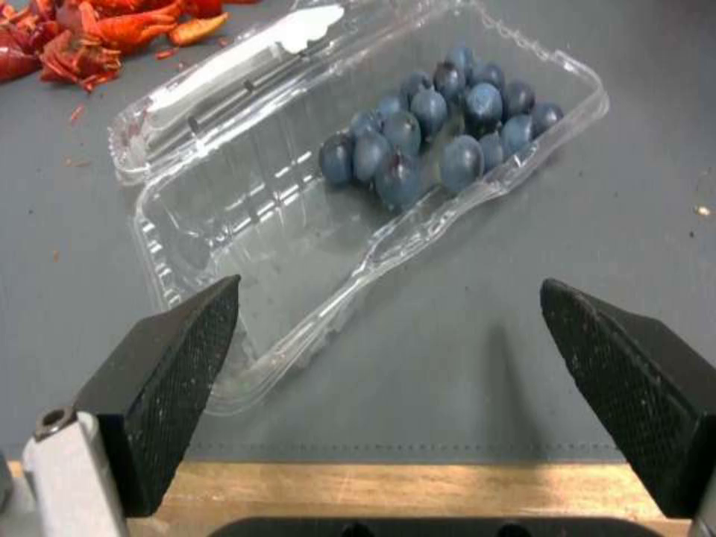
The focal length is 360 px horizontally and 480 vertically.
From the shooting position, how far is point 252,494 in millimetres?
123

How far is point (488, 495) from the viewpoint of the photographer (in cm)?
11.7

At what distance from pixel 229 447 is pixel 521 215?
0.147 meters

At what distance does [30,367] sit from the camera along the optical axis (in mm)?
151

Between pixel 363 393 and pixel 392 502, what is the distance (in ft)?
0.097

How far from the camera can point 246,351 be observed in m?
0.148

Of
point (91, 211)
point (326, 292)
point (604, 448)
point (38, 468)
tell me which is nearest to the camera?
point (38, 468)

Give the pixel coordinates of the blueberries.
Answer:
(462,163)

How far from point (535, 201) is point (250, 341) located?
14.1 cm

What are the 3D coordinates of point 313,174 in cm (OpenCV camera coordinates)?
(-2.5, -3.9, 19.6)

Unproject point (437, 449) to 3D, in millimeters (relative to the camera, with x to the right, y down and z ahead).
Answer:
(26, 45, 124)

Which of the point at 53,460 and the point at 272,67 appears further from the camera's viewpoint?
the point at 272,67

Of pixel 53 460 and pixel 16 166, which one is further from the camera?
pixel 16 166

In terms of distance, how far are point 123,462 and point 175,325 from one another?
2.7 cm

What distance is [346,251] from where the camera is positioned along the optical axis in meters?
0.169

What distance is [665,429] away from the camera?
0.074 metres

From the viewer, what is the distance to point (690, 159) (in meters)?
0.181

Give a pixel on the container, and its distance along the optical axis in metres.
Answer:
(358, 217), 0.178 metres

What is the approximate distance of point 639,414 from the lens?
8.0 cm
